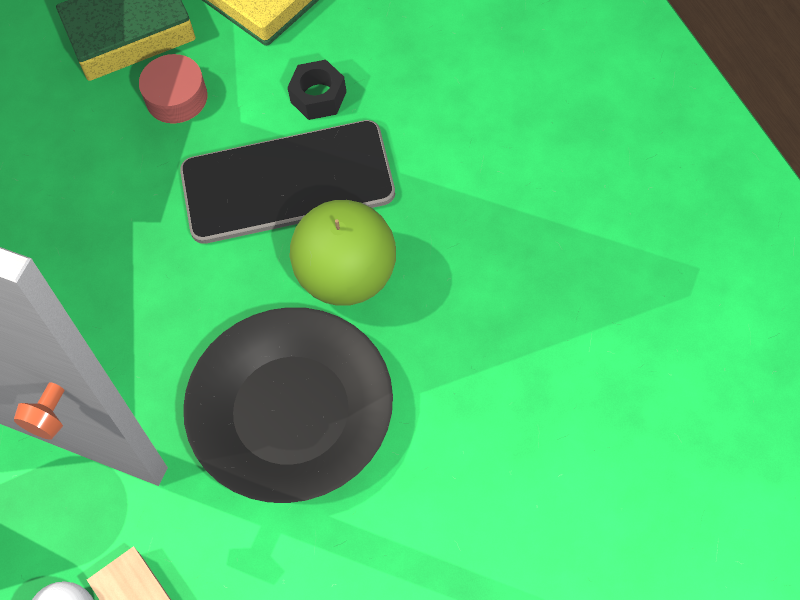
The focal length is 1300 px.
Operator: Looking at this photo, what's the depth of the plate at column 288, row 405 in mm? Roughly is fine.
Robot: The plate at column 288, row 405 appears at a camera distance of 893 mm.
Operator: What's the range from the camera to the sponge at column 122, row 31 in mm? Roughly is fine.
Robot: The camera sees the sponge at column 122, row 31 at a depth of 1013 mm.
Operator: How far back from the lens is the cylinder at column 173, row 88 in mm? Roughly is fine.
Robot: The cylinder at column 173, row 88 lies at roughly 995 mm from the camera.
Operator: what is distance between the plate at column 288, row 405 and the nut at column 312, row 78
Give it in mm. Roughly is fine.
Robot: The vector from the plate at column 288, row 405 to the nut at column 312, row 78 has a length of 271 mm.
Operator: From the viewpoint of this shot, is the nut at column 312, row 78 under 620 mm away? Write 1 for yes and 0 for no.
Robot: 0
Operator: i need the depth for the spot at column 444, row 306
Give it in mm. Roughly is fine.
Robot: The spot at column 444, row 306 sits 925 mm from the camera.
